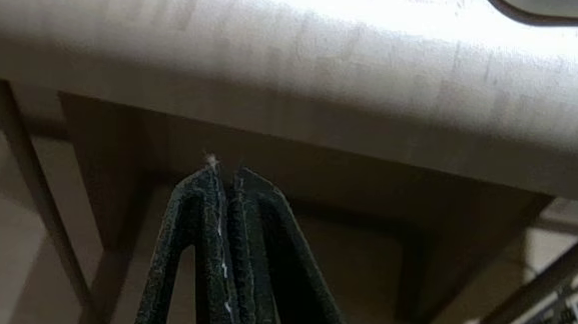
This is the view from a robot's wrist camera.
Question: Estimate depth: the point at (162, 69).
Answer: Around 11.7 inches.

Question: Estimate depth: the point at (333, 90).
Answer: Around 11.3 inches.

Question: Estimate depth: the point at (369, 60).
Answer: Around 11.1 inches.

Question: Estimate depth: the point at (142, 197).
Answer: Around 43.6 inches.

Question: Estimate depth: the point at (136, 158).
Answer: Around 41.4 inches.

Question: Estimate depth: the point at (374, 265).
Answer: Around 42.5 inches.

